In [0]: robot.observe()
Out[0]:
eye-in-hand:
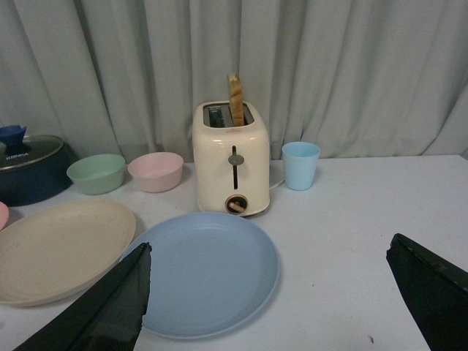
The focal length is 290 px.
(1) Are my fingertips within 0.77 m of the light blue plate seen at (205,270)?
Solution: Yes.
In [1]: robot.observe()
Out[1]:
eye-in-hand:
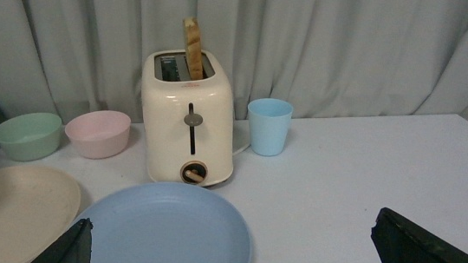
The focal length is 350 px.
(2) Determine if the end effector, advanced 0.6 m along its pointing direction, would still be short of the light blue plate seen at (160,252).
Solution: No.
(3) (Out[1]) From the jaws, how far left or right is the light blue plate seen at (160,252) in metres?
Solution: 0.046 m to the left.
